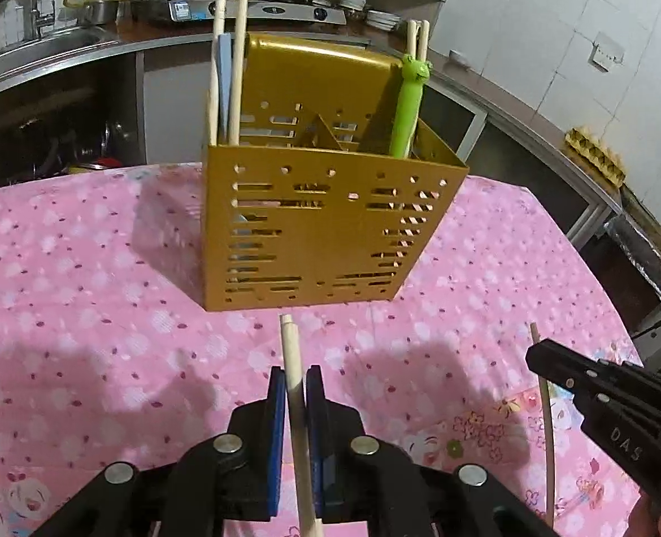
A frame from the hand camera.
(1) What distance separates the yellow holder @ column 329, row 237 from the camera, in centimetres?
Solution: The camera is separated from the yellow holder @ column 329, row 237 by 20.8 centimetres.
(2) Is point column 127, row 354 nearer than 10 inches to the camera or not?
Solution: yes
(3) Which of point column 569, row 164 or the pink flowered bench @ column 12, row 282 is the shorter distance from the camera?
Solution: In this photo, of point column 569, row 164 and the pink flowered bench @ column 12, row 282, the one closer to the camera is the pink flowered bench @ column 12, row 282.
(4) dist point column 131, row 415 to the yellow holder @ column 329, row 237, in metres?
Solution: The 3D distance between point column 131, row 415 and the yellow holder @ column 329, row 237 comes to 0.159 metres.
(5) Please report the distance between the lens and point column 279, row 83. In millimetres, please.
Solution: The z-distance from the camera to point column 279, row 83 is 195 millimetres.
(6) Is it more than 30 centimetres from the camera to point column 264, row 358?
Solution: no
